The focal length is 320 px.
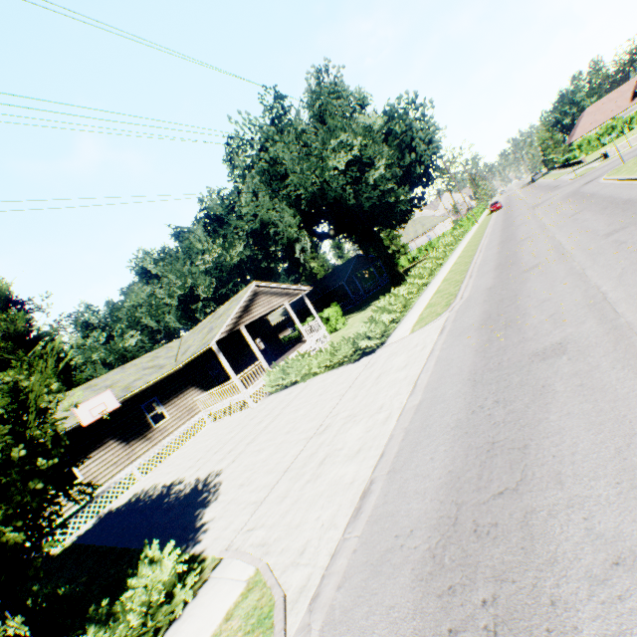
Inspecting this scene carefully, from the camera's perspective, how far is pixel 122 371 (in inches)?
874

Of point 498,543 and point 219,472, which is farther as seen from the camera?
point 219,472

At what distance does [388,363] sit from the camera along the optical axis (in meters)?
12.1

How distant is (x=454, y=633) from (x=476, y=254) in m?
24.8

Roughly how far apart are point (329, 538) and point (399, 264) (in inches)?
2092

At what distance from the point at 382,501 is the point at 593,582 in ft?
9.92

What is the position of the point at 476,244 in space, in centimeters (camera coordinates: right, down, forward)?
(1462, -687, 2952)

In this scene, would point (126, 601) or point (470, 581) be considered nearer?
point (470, 581)

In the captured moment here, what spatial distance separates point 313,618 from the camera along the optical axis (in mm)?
4227

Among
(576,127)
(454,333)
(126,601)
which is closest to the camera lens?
(126,601)

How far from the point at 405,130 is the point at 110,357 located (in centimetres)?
6162

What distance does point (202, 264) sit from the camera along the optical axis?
156ft

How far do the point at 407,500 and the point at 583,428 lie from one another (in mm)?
2812

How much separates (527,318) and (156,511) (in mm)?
14066

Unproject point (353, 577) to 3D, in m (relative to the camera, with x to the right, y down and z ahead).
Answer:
(0.49, 3.62, 4.45)

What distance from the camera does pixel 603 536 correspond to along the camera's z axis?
325cm

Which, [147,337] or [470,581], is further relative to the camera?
[147,337]

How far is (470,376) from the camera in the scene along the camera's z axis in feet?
25.6

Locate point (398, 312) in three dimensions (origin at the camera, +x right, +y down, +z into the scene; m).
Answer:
(4.63, -0.37, 18.42)

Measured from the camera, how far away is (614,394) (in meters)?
4.84

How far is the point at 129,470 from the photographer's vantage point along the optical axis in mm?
17328

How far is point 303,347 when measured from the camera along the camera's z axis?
23.1 meters

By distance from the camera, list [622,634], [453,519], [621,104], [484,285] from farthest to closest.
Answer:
[621,104], [484,285], [453,519], [622,634]
